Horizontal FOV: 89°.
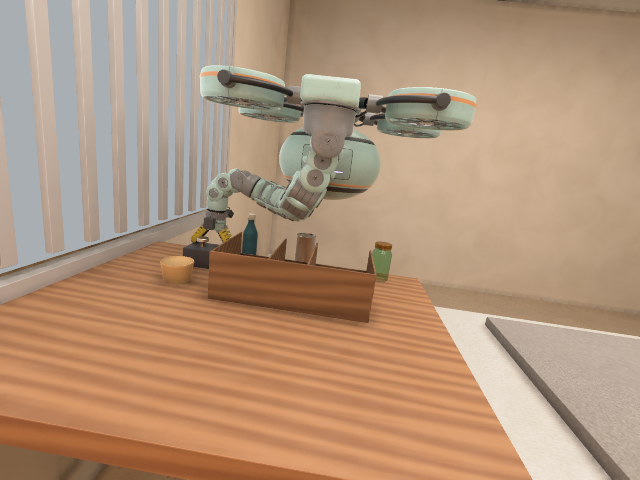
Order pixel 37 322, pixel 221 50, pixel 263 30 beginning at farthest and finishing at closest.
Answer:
pixel 263 30
pixel 221 50
pixel 37 322

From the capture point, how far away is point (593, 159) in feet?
10.204

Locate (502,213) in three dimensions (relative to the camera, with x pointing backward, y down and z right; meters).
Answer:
(-3.301, -0.267, 1.836)

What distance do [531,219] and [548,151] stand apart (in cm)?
66.1

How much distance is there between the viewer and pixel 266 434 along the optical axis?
0.464 metres

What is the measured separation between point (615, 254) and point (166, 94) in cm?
414.9

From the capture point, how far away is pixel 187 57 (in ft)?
4.415

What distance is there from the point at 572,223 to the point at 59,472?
13.455 ft

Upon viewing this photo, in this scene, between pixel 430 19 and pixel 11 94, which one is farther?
pixel 430 19

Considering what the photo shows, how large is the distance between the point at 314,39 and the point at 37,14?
2.848m

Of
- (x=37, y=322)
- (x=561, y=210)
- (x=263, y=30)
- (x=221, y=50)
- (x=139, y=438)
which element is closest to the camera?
(x=139, y=438)

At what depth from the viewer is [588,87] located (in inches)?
117.32

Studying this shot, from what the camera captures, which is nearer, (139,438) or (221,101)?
(139,438)

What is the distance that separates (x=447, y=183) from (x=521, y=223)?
853 millimetres

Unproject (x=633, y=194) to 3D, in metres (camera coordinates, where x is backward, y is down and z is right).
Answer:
(-3.146, -0.436, 3.006)

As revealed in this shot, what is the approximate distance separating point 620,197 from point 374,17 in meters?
2.904

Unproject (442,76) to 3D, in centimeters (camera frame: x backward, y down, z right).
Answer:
(-307.3, -153.1, 114.7)

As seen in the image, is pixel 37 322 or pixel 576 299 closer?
pixel 37 322

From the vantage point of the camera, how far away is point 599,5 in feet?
9.125

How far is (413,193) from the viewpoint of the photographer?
3.339 m

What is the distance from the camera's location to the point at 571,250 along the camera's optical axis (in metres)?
3.318

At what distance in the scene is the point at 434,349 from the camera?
0.742m

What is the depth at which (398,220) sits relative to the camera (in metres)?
3.416
